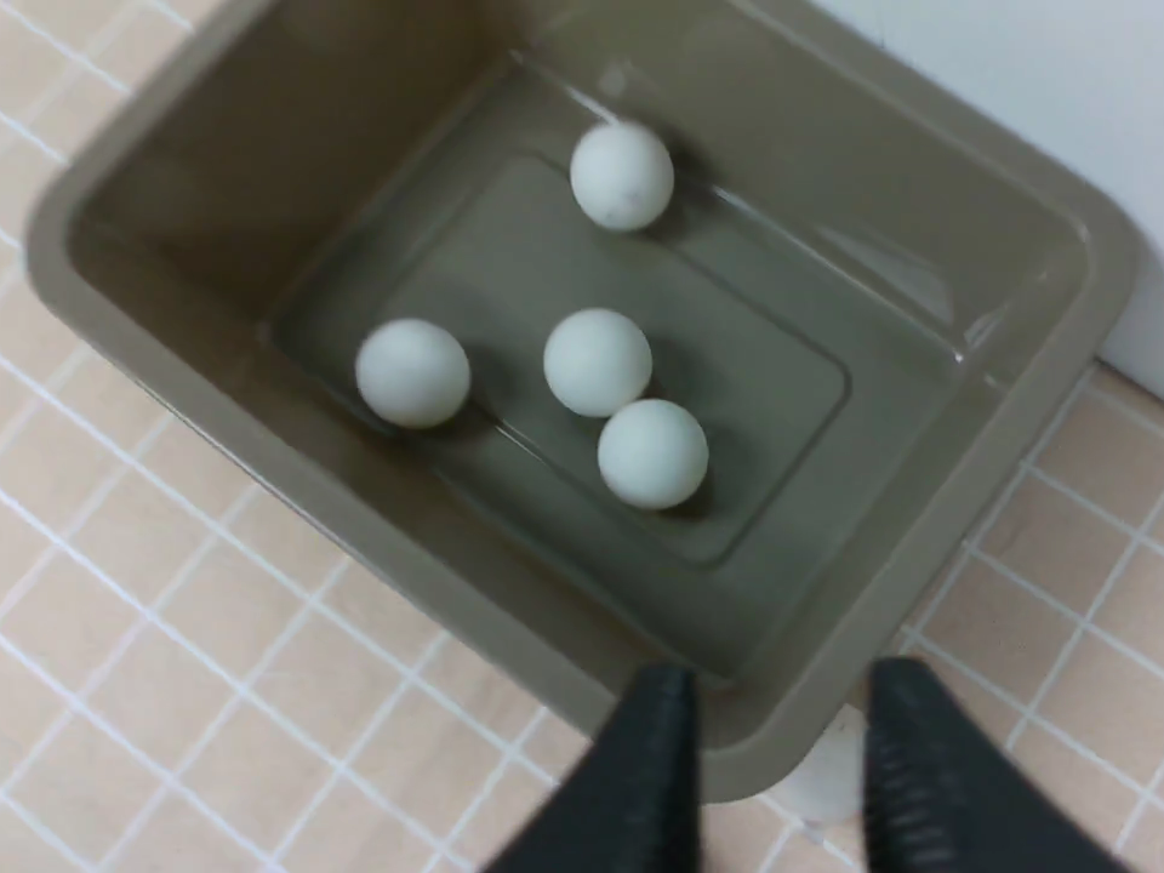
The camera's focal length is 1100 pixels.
Question: From where this photo was taken, how far away is the ball near (411, 361), in cm?
Answer: 39.1

Question: Looking at the picture, what's the actual width of the ball near (411, 361), in cm?
Answer: 4.1

